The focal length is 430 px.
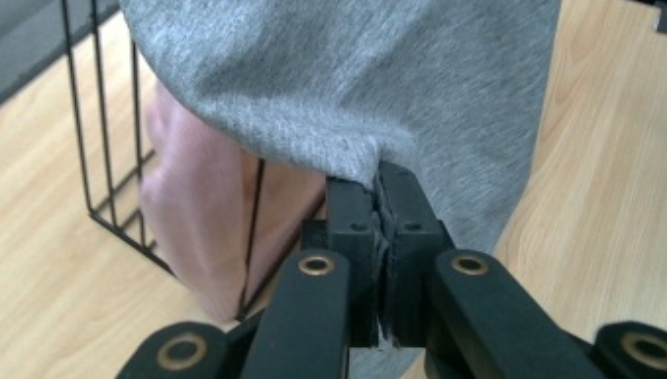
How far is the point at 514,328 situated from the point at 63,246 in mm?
365

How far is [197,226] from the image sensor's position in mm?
193

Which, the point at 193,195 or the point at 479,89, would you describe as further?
the point at 193,195

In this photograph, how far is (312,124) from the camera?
0.326 ft

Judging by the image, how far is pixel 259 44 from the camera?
0.105m

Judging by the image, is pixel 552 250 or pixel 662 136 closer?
pixel 552 250

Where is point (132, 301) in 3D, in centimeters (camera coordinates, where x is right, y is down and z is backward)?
(-14.8, 8.2, -31.1)

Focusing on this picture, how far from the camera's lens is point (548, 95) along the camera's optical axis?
40.0 centimetres

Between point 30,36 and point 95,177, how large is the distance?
1.308m

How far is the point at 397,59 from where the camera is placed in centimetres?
10.7

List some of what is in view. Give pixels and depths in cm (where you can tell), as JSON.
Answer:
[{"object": "black wire rack", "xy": [106, 114]}, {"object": "grey fabric", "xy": [348, 46], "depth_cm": 10.0}]

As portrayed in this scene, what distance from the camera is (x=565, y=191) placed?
0.351m

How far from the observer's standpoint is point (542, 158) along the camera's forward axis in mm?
367

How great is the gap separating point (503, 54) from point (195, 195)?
0.128 metres

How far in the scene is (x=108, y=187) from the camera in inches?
13.04

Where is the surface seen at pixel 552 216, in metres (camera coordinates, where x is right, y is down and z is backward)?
(0.172, 0.021, -0.340)

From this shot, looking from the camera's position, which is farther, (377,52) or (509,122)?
(509,122)

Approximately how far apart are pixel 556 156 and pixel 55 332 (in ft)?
1.365
